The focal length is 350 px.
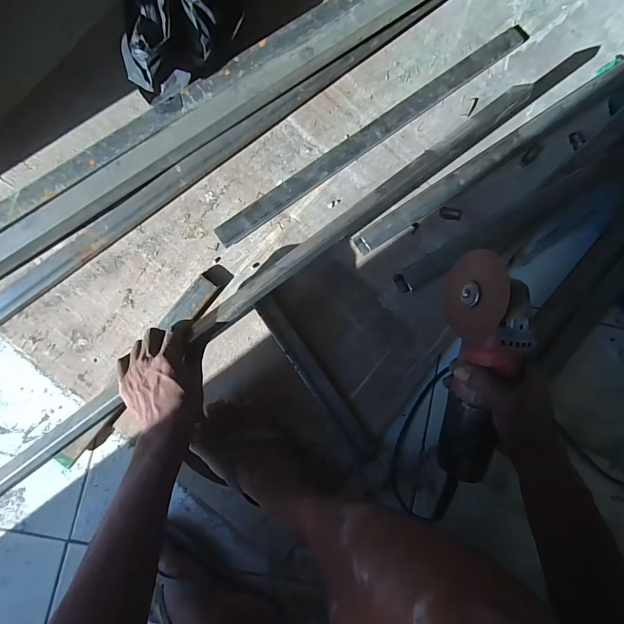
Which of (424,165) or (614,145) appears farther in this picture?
(614,145)

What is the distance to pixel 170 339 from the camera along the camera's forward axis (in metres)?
0.413

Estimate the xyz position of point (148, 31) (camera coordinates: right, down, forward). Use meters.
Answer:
(-0.213, -0.364, 0.440)

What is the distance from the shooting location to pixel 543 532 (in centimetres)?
38.3

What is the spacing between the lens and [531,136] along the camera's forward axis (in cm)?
58.3

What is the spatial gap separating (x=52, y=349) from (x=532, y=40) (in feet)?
3.132

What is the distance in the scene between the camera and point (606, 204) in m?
0.603

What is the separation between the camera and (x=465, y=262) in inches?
16.40

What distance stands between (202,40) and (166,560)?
726 millimetres

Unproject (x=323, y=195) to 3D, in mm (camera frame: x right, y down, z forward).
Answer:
(16, -189, 575)

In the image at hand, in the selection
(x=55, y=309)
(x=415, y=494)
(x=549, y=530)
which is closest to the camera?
(x=549, y=530)

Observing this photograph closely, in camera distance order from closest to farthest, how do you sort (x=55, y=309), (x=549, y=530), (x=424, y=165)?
(x=549, y=530), (x=424, y=165), (x=55, y=309)

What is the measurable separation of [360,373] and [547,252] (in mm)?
379

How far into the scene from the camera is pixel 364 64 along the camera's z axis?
1.964 feet

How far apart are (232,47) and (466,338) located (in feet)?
1.732

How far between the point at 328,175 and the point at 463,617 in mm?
536

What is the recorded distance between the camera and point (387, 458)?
56.4 centimetres

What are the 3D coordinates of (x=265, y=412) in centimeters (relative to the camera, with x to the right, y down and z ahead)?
(-7.3, 15.2, 53.9)

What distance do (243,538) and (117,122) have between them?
665 mm

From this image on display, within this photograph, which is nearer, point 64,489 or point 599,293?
point 64,489

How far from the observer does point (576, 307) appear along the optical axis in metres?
0.612

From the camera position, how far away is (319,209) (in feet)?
1.880

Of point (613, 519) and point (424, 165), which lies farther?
point (613, 519)
